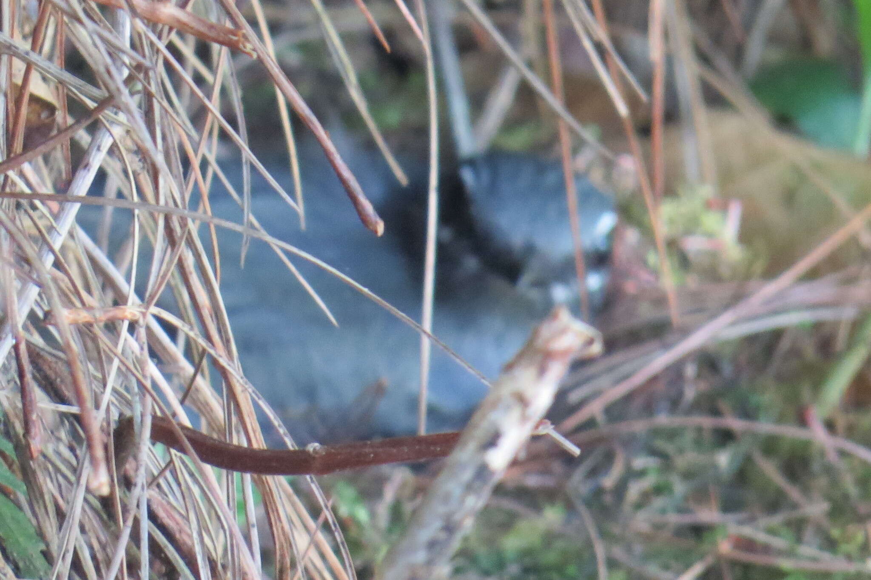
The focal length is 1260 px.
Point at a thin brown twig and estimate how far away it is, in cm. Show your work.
Location: (488, 447)
Edges: (399, 577), (574, 319)
Size in the image = √((574 − 399)² + (577 − 319)²) = 312 px
Physical size ≈ 4.4 cm
Distance from the camera = focal length × physical size / size in the image = 1260 × 4.4 / 312 = 17.8 cm
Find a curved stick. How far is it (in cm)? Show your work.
Location: (290, 459)
Edges: (118, 443), (447, 454)
Size in the image = √((447 − 118)² + (454 − 443)²) = 329 px
Physical size ≈ 5.4 cm
Distance from the camera = focal length × physical size / size in the image = 1260 × 5.4 / 329 = 20.7 cm
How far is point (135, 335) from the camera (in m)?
0.223
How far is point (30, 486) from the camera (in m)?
0.217
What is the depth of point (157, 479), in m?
0.223
